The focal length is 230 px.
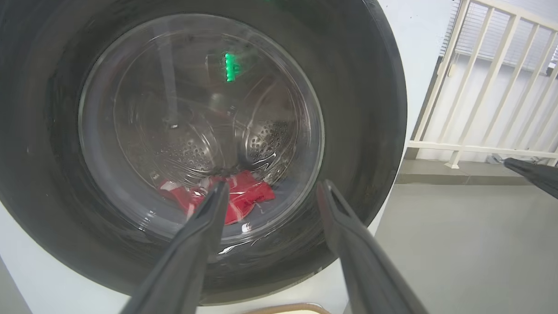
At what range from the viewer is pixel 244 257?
345 mm

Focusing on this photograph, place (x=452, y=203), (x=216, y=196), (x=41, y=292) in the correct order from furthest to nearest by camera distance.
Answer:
(x=452, y=203) > (x=41, y=292) > (x=216, y=196)

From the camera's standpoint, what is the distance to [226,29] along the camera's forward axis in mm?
251

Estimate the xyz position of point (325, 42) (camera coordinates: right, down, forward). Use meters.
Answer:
(0.049, -0.121, 0.243)

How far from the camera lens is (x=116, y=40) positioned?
0.227m

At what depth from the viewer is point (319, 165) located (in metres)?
0.324

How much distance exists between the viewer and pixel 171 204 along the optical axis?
1.255ft

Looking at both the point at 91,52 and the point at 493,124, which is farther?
the point at 493,124

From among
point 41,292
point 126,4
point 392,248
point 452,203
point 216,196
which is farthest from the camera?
point 452,203

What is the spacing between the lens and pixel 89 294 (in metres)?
0.341

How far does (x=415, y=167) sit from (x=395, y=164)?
4.953 feet

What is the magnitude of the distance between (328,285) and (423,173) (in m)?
1.348

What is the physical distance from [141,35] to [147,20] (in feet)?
0.089

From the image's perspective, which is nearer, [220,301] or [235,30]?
[235,30]

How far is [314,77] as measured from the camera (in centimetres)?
26.8

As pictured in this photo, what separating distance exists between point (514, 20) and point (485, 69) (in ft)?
0.978

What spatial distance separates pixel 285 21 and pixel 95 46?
19.5 cm

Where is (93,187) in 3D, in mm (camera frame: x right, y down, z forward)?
(-245, 40, 283)

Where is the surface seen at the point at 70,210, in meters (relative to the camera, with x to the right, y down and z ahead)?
(-0.263, 0.067, 0.265)

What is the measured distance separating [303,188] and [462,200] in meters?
1.482

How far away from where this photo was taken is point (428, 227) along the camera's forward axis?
1041 millimetres

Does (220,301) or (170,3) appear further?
(220,301)

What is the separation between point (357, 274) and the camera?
62mm
